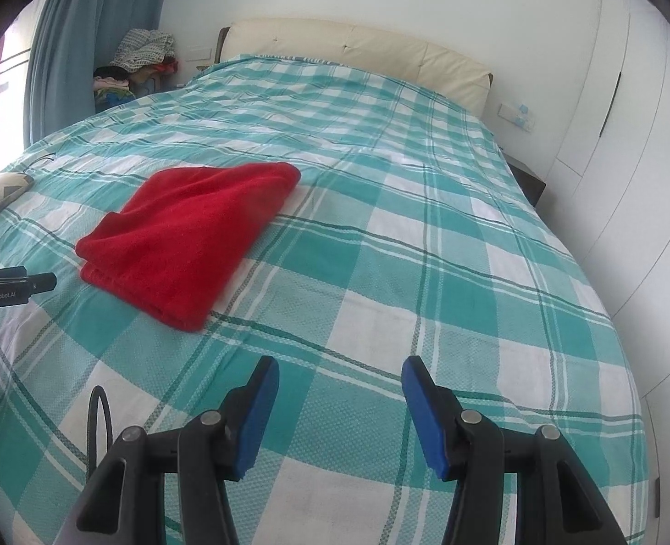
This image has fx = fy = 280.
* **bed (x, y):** (426, 273)
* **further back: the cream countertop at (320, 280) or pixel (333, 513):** no cream countertop in this image
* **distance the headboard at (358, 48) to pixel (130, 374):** 169.1 centimetres
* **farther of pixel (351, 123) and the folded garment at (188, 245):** pixel (351, 123)
